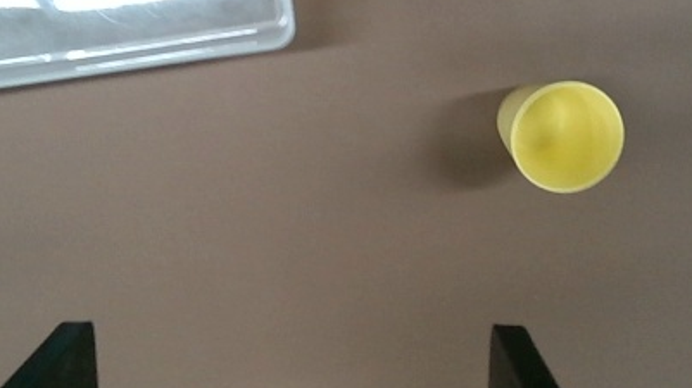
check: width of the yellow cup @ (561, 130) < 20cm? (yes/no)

Yes.

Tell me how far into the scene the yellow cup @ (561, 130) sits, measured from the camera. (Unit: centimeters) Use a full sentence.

Measured from the camera, the yellow cup @ (561, 130) is 52.8cm away.

